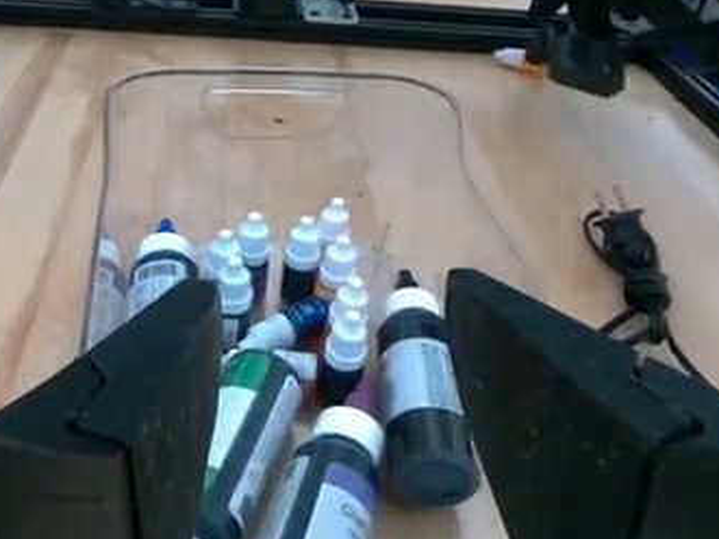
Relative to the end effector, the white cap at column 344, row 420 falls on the right.
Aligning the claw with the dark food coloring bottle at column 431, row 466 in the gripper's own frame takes 4.7 cm right and 12.6 cm down.
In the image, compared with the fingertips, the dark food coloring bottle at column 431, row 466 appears lower.
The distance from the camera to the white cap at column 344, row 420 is 26.1 cm.
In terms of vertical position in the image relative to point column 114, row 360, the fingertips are further up.
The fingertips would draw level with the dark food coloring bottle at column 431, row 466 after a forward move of 10.1 cm.
